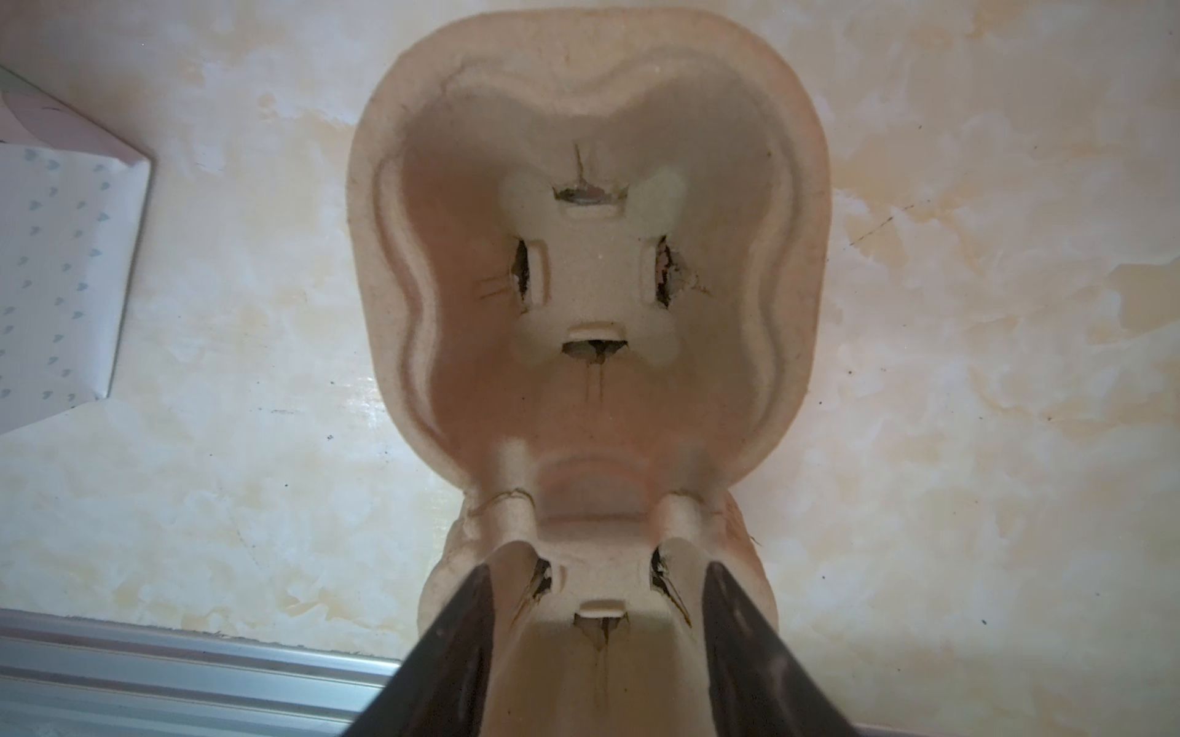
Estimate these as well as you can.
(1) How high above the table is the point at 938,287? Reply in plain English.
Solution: Its height is 0.000 meters.
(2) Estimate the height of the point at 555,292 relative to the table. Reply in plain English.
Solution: It's 0.036 meters up.
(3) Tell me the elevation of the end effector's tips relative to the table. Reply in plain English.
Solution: The tips are 0.093 meters up.
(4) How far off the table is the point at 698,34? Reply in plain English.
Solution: It's 0.077 meters up.
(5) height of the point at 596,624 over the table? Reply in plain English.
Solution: Its height is 0.036 meters.
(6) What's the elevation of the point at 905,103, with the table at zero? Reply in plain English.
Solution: Its height is 0.000 meters.
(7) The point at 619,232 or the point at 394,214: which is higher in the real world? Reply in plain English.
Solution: It's the point at 394,214.
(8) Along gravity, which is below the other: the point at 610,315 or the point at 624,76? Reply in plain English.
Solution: It's the point at 610,315.
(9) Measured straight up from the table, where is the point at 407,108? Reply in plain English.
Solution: Its height is 0.077 meters.
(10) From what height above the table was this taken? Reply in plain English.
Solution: It's 0.169 meters up.
